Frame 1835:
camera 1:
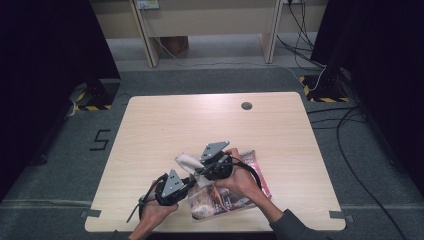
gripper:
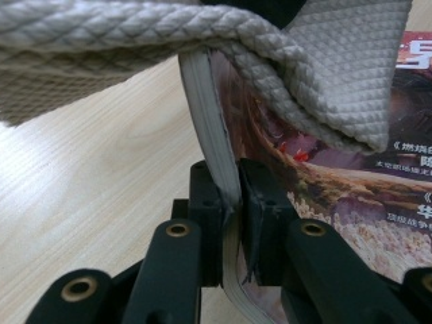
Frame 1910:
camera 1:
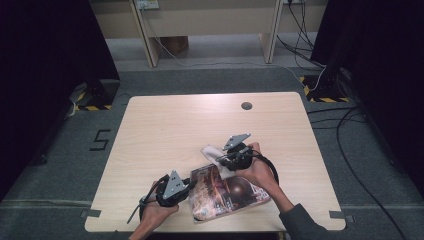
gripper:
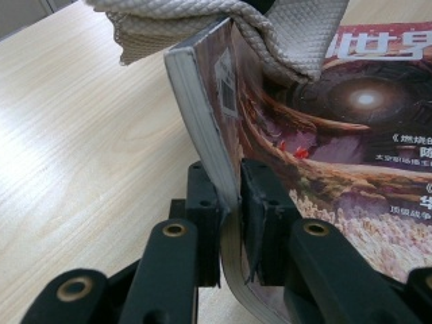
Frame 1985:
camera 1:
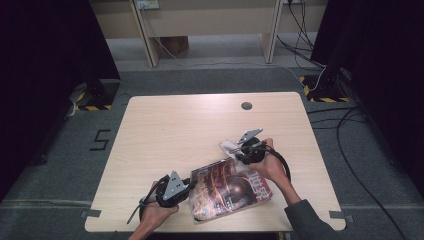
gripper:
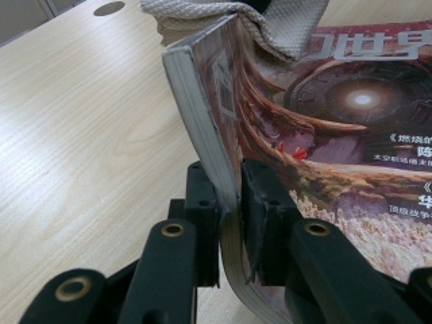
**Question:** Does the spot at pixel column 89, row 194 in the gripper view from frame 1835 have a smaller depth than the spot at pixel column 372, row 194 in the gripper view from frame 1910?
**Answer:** No.

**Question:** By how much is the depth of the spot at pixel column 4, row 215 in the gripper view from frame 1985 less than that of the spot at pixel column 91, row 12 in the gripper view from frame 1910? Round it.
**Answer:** 22 cm.

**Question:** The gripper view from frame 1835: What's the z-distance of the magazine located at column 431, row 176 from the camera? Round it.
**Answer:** Roughly 15 cm.

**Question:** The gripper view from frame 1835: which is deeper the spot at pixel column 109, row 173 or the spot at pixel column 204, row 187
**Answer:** The spot at pixel column 109, row 173.

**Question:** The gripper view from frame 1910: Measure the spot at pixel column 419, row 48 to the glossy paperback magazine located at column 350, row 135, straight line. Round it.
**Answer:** Roughly 12 cm.

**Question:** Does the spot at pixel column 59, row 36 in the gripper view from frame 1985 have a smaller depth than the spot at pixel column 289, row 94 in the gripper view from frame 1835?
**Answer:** No.

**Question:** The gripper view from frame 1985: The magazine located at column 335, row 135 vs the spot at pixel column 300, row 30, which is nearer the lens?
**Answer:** The magazine located at column 335, row 135.

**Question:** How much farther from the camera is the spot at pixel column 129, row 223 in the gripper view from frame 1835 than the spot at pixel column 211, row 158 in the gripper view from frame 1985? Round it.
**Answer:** 9 cm.

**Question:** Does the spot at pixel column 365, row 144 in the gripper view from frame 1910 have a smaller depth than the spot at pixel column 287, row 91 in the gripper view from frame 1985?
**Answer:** Yes.

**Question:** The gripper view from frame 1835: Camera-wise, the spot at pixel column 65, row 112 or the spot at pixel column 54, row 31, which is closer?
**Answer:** The spot at pixel column 54, row 31.

